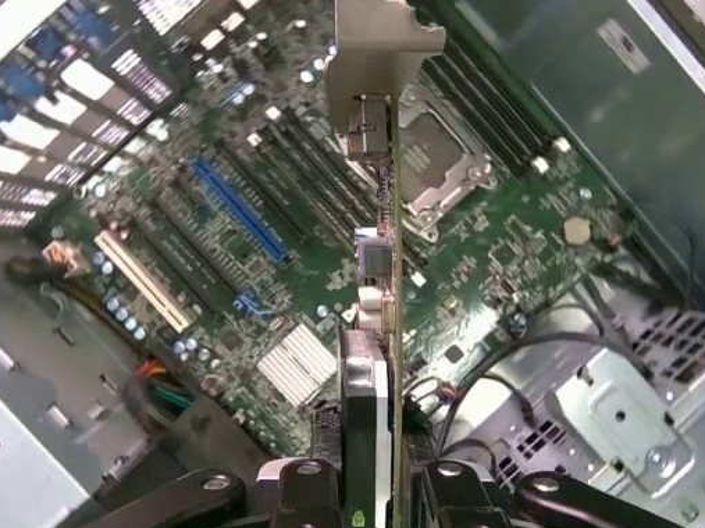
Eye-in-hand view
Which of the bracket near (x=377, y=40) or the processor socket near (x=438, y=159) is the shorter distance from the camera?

the bracket

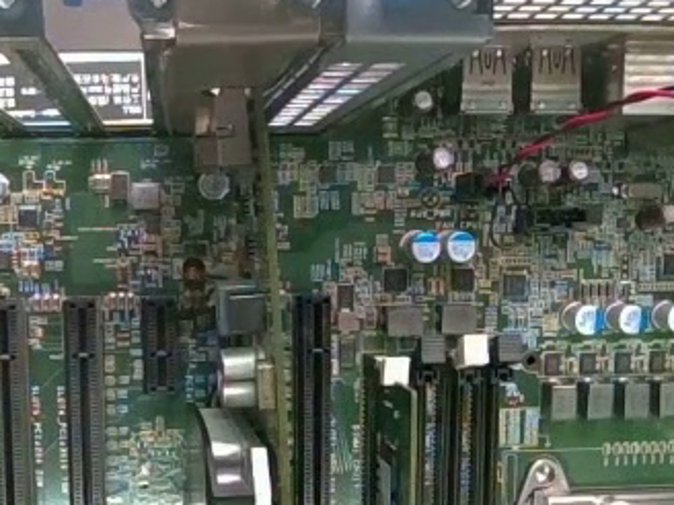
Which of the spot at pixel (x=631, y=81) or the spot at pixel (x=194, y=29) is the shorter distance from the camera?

the spot at pixel (x=194, y=29)

